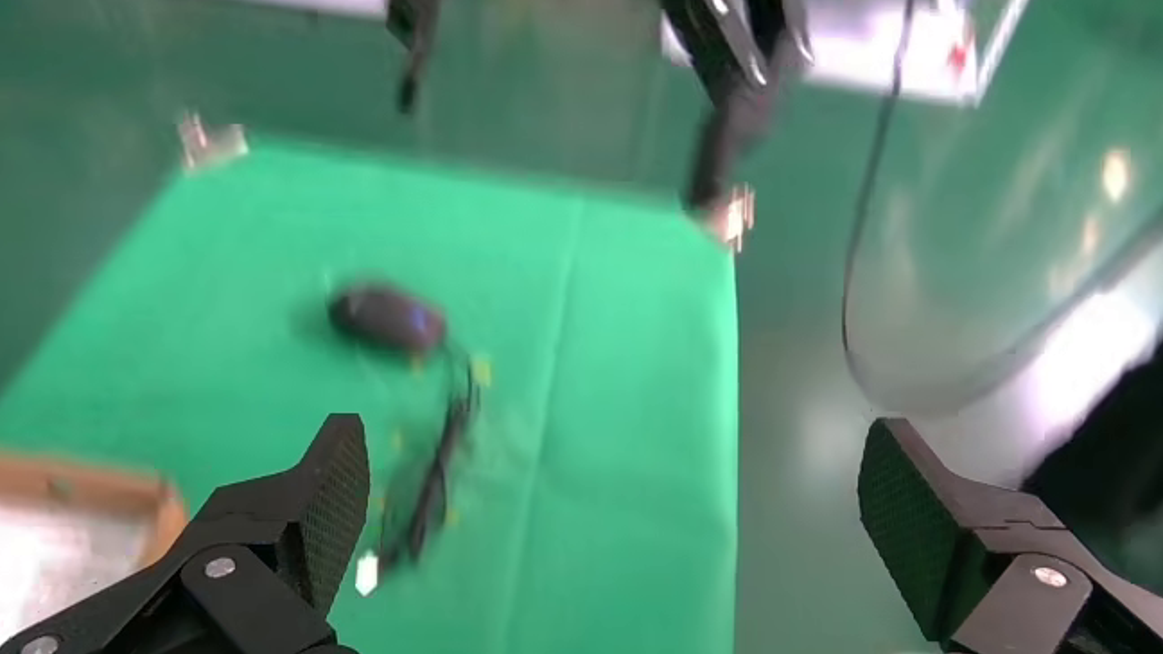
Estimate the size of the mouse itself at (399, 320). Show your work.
True size ≈ 10.1 cm
Endpoints: (331, 303), (444, 331)
Apparent size = sqrt((444 - 331)^2 + (331 - 303)^2) = 116 px
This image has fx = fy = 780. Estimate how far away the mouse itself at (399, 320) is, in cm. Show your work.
Distance from the camera = focal length * true size / apparent size = 780 * 10.1 / 116 = 67.9 cm
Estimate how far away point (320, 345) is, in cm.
66.2
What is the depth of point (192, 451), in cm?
58.5
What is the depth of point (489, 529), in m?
0.562
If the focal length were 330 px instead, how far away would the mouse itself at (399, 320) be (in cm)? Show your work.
Distance from the camera = focal length * true size / apparent size = 330 * 10.1 / 116 = 28.7 cm
